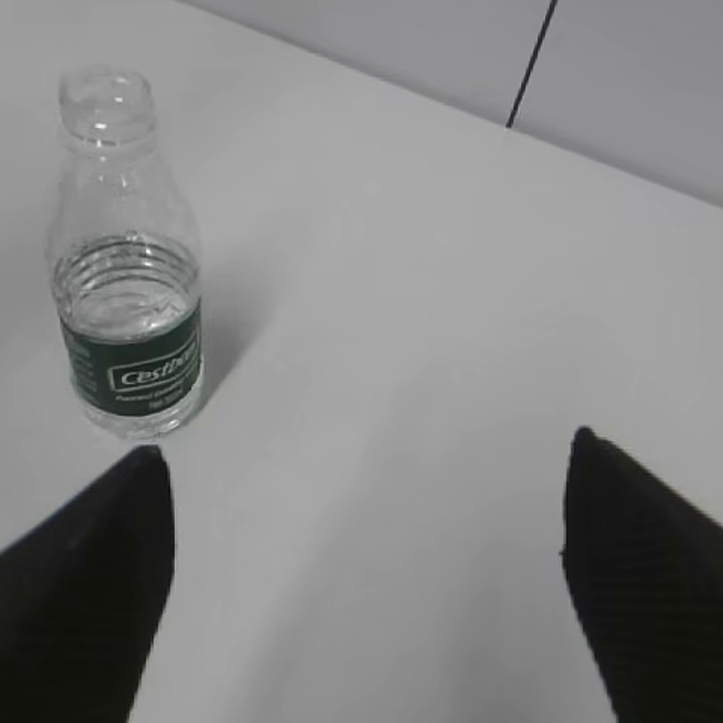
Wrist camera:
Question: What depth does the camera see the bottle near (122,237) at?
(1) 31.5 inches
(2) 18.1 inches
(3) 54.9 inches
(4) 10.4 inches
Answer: 4

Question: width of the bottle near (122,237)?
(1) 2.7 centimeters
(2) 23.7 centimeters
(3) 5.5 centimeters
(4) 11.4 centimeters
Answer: 3

